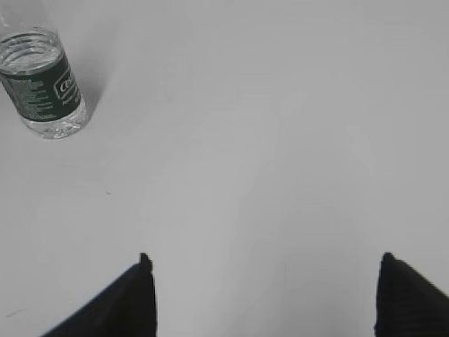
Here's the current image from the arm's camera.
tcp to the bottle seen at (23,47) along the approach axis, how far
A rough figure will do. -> 11 inches or so.
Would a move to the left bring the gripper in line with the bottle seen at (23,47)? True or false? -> True
